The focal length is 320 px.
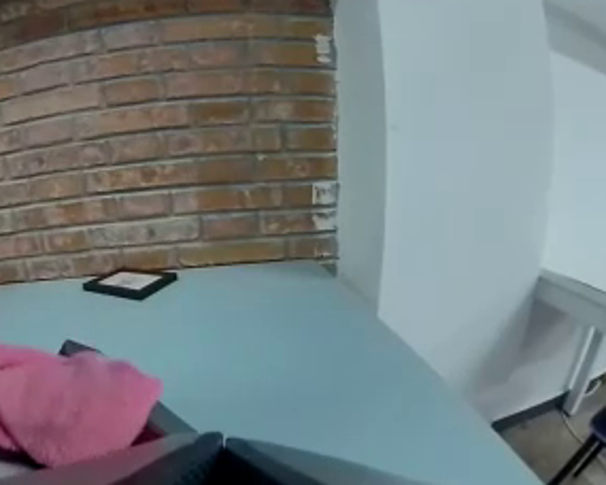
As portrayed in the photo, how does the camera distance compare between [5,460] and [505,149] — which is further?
[505,149]

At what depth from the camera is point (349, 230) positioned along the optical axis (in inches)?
25.95

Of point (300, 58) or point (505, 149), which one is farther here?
point (300, 58)

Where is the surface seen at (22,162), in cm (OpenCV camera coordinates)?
(-56.0, -18.1, 49.4)

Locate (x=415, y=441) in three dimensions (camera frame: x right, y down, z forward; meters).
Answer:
(0.100, 0.160, 0.238)

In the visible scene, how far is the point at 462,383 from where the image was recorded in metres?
0.673

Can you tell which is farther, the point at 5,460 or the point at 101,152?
the point at 101,152

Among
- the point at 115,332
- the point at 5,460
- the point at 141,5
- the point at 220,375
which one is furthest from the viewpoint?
the point at 141,5

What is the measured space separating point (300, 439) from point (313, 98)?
0.611 m

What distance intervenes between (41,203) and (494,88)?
0.899 m

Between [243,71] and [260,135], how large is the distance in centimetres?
13.2

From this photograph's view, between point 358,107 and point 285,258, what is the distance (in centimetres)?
33.6

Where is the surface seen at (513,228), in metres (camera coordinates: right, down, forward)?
(0.417, -0.033, 0.607)

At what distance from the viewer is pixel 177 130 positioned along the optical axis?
58.2 centimetres

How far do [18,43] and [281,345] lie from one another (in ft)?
2.514

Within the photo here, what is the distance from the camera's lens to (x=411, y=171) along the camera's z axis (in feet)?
1.735

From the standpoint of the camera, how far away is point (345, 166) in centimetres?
65.8

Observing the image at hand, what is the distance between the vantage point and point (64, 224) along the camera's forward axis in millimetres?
548

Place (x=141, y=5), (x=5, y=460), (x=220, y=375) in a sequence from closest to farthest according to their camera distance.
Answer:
(x=5, y=460)
(x=220, y=375)
(x=141, y=5)

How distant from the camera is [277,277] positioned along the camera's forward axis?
0.602 meters

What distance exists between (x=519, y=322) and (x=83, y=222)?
0.969 m

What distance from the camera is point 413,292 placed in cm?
57.9

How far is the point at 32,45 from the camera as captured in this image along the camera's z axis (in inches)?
17.82
